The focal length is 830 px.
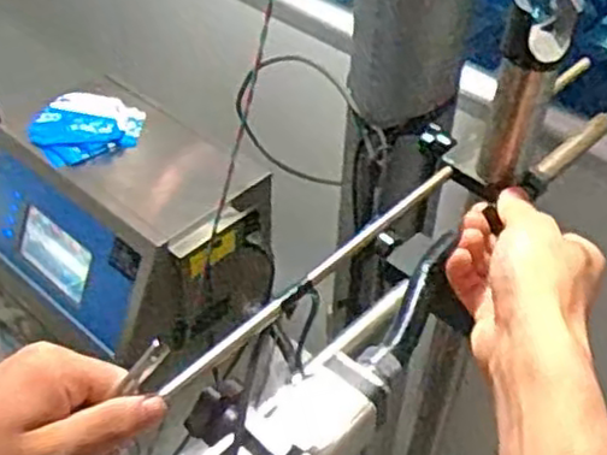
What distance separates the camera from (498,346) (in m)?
0.417

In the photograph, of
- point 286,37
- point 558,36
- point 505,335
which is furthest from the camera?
point 286,37

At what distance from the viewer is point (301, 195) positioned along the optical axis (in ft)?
3.700

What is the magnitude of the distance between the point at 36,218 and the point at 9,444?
90.6cm

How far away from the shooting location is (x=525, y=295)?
0.414 meters

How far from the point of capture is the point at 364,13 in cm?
78.0

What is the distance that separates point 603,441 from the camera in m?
0.361

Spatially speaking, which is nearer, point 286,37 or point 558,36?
point 558,36

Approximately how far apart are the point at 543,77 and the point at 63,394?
0.304 m

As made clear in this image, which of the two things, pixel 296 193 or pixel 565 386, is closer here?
pixel 565 386

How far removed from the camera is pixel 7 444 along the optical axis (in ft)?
1.161

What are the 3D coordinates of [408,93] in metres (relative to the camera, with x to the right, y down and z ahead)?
(0.106, -0.135, 0.836)

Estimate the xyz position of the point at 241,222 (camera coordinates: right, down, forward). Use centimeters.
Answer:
(-8.6, -0.8, 114.0)

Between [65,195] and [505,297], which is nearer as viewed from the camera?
[505,297]

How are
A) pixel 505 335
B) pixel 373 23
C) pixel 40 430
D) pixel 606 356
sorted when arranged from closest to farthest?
pixel 40 430
pixel 505 335
pixel 373 23
pixel 606 356

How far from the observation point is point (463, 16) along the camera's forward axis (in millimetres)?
779

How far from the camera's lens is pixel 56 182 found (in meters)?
1.193

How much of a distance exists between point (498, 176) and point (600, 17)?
64.5cm

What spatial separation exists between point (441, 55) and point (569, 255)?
16.57 inches

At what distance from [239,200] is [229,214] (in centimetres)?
2.4

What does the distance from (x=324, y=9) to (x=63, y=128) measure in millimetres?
418

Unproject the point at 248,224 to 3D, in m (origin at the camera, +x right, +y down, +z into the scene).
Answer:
(-0.076, -0.004, 1.145)

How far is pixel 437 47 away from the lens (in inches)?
31.66
